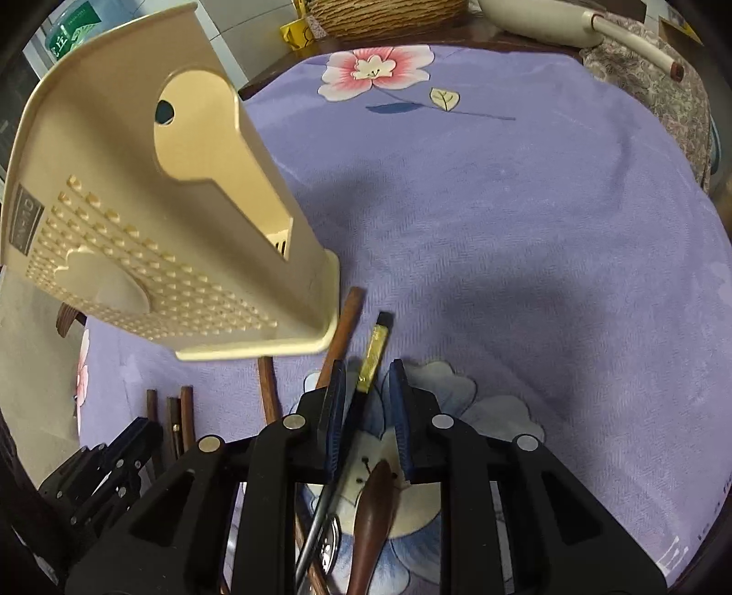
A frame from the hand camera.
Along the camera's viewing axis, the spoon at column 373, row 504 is ten centimetres out.
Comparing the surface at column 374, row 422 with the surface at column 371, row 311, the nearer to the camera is the surface at column 374, row 422.
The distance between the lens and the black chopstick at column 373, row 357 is thirteen centimetres.
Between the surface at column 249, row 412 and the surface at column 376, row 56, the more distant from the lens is the surface at column 376, row 56.
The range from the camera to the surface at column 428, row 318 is thirteen centimetres.
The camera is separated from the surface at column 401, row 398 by nine centimetres.
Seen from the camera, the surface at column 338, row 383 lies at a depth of ten centimetres.
